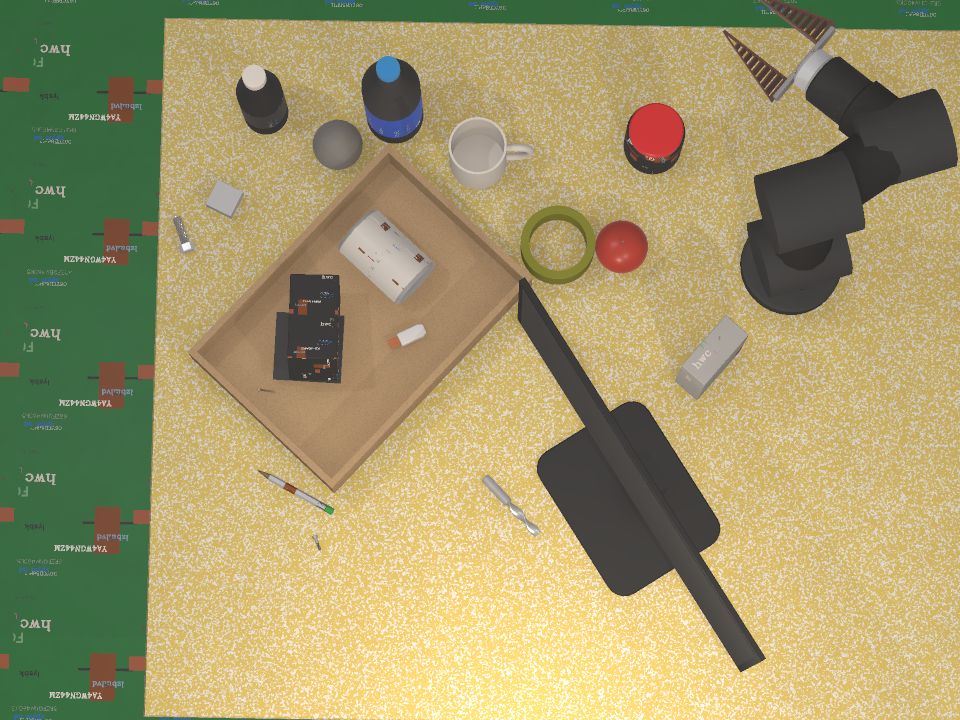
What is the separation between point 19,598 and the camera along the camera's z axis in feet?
17.530

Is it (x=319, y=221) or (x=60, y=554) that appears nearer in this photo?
(x=319, y=221)

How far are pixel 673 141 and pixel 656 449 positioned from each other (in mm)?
407

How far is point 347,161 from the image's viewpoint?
448.3 centimetres

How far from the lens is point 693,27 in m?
4.555

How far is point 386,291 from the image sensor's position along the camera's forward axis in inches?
175.47

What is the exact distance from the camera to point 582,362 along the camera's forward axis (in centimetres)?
449.7

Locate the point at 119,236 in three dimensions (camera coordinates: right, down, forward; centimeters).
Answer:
(-57.5, -19.7, 541.6)

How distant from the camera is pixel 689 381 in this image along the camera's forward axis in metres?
4.394

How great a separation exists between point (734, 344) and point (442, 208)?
44.7 centimetres

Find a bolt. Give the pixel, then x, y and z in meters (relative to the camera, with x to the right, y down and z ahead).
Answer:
[183,236], at (-0.394, -0.164, 4.507)

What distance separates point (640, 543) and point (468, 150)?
1.878ft

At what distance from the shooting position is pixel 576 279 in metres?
4.512

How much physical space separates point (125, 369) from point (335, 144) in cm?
103.6

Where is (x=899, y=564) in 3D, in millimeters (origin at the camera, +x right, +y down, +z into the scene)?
(551, 269, 4461)

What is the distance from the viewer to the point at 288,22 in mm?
4558

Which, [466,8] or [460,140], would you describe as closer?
[460,140]

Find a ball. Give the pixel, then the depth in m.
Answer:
(337, 144), 4.469 m
